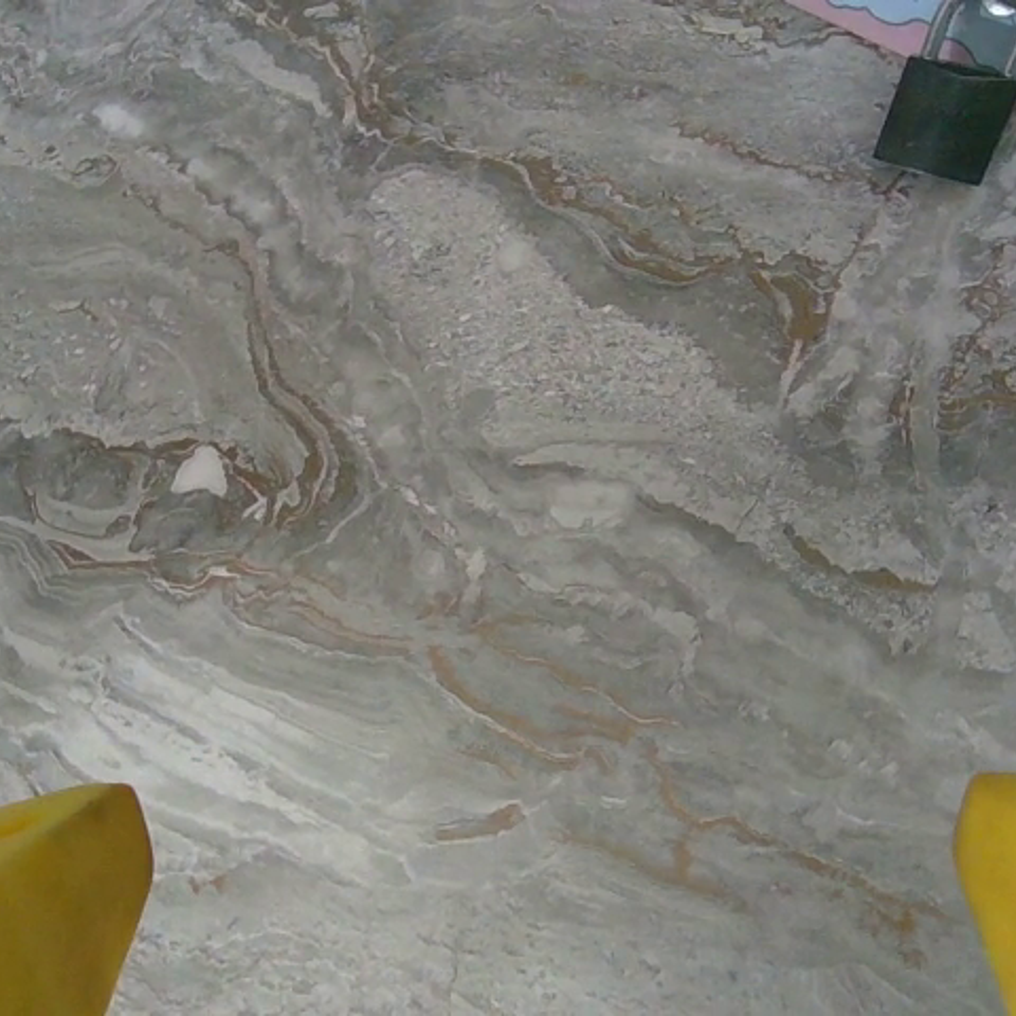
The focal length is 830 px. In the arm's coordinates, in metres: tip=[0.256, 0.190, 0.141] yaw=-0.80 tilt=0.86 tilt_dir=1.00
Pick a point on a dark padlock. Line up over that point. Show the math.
Dark padlock: at (949, 115)
Where the gripper would land: (685, 830)
Error right in the picture ≈ 0.091 m
Error up in the picture ≈ 0.183 m
Picture right, in the arm's axes = (cos(yaw), sin(yaw)) = (cos(-0.80), sin(-0.80)) = (0.697, -0.717)
Picture up, in the arm's axes = (-sin(yaw), cos(yaw)) = (0.717, 0.697)
Move = error right × picture right + error up × picture up = 0.091 × (0.697, -0.717) + 0.183 × (0.717, 0.697) = (0.195, 0.062) m
Goal = tip + move = (0.256, 0.190) + (0.195, 0.062) = (0.451, 0.252) m
Distance to move = √(0.195² + 0.062²) = 0.205 m
Lined up already (within 0.02 m)? 0.205 ≥ 0.02, so no
